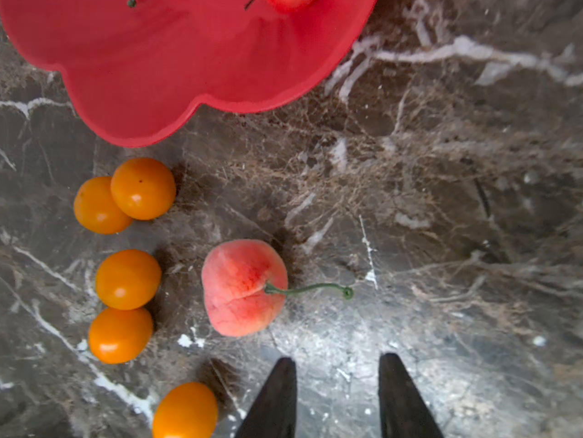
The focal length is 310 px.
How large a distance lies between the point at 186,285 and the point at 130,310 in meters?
0.034

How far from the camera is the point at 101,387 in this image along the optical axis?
25.7 centimetres

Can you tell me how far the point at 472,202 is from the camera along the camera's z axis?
0.407 ft

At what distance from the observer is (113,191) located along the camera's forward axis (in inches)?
7.40

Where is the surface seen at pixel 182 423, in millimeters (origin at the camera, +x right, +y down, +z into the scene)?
(-56, 100, 181)

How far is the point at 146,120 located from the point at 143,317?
0.119 m

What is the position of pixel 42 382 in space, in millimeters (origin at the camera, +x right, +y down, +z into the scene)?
(-199, 123, 293)

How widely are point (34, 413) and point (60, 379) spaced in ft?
0.164

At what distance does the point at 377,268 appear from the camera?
0.483ft

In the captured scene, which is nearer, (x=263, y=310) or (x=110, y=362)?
(x=263, y=310)

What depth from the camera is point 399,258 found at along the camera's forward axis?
14.2 cm

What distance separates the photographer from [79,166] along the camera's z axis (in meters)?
0.247

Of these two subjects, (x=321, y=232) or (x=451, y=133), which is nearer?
(x=451, y=133)

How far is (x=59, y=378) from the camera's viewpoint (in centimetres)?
28.1

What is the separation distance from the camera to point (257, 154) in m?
0.174

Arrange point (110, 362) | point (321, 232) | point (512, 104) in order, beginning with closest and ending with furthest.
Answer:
point (512, 104), point (321, 232), point (110, 362)

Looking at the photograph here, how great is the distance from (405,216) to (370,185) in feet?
0.071

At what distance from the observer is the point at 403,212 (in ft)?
0.455

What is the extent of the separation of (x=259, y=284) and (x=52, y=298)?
217 mm

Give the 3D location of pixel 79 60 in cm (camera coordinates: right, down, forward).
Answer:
(-10.4, -7.4, 16.6)

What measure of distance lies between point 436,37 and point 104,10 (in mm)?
187

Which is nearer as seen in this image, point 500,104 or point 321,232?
point 500,104

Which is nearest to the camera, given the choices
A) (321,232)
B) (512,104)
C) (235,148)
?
(512,104)
